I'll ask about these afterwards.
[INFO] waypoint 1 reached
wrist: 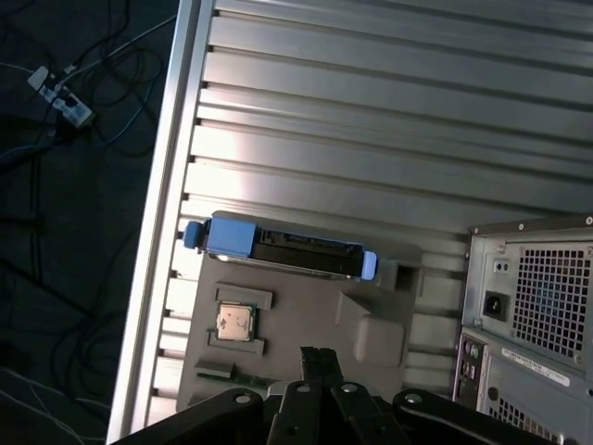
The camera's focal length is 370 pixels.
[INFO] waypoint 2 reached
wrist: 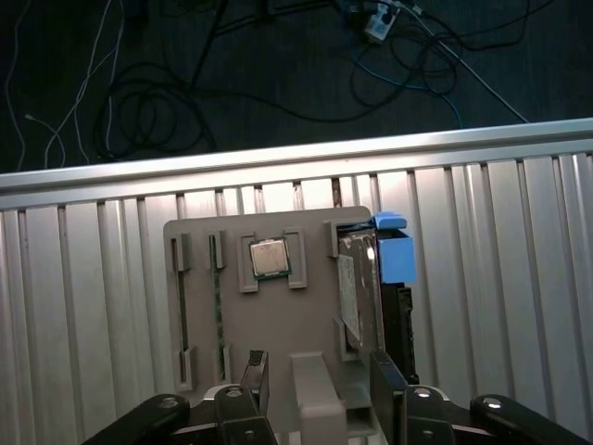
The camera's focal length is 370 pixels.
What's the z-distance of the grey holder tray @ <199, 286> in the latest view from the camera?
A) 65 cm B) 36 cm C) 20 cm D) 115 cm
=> B
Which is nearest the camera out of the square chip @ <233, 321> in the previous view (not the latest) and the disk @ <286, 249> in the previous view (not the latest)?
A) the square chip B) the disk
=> B
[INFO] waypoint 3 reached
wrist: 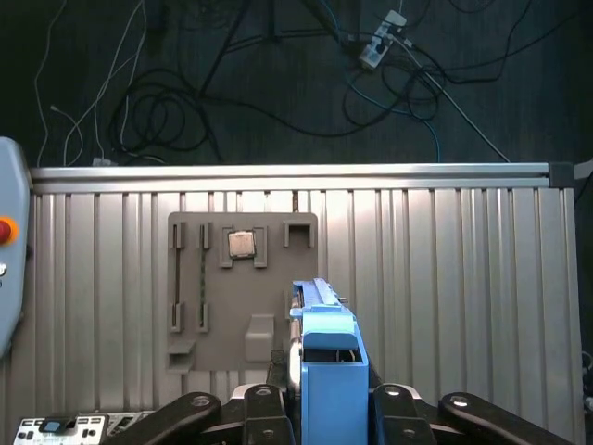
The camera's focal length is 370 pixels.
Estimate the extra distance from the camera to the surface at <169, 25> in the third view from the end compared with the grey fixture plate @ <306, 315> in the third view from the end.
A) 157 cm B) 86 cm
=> B
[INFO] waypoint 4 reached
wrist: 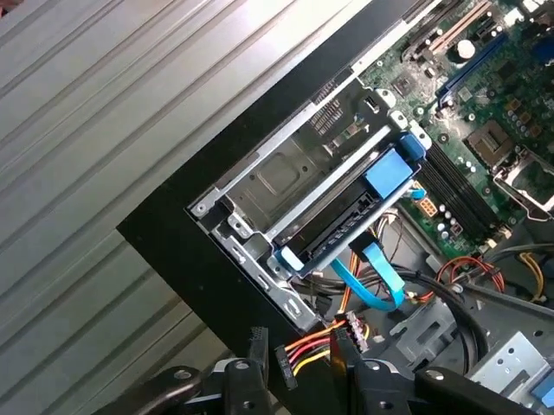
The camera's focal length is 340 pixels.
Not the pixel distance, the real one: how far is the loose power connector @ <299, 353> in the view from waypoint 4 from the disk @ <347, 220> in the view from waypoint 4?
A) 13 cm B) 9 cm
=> B
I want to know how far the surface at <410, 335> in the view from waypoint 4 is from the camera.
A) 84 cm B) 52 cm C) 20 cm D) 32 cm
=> D
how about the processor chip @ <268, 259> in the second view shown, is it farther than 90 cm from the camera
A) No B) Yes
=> A
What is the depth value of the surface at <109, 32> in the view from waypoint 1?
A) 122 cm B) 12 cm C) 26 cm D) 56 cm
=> A
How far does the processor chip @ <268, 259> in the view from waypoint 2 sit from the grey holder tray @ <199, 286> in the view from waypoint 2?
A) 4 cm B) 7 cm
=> B
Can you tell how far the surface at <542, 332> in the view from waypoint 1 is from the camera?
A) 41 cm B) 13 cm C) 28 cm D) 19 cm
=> C
